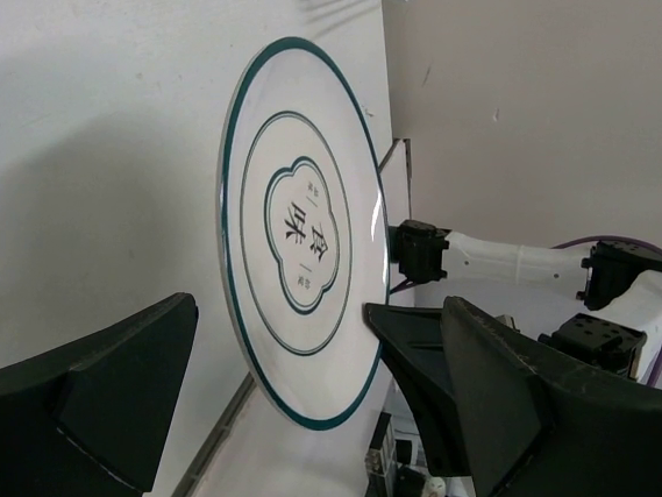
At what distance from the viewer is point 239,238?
0.521ft

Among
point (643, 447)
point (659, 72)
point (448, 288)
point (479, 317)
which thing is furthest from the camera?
point (448, 288)

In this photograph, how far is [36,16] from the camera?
0.793 feet

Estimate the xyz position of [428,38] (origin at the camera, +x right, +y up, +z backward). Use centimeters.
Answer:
(17.7, 37.9, -82.6)

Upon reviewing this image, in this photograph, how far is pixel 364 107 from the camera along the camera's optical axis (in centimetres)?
73.0

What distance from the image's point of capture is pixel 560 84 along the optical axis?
30.95 inches

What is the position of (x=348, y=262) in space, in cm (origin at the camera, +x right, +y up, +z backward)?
(1.0, -0.8, -26.2)

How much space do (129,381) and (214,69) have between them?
334 mm

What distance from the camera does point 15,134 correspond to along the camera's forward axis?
237 millimetres

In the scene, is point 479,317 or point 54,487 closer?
point 54,487

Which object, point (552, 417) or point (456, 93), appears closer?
point (552, 417)

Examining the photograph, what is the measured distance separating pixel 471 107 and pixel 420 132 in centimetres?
11.3

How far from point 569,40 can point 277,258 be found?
2.537ft

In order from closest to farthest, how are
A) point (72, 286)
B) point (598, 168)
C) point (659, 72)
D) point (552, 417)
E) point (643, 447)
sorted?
point (643, 447) → point (552, 417) → point (72, 286) → point (659, 72) → point (598, 168)

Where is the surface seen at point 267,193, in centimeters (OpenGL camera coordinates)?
(-2.6, 2.2, -18.4)

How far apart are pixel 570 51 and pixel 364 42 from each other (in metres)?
0.350

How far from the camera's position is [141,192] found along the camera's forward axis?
32.0 centimetres

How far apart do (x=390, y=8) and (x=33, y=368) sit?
87.3 cm

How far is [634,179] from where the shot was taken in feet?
2.698

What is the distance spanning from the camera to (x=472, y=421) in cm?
11.5

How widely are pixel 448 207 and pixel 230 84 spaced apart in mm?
703

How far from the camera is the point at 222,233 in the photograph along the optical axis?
14.2 centimetres

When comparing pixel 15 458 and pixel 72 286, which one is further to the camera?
pixel 72 286
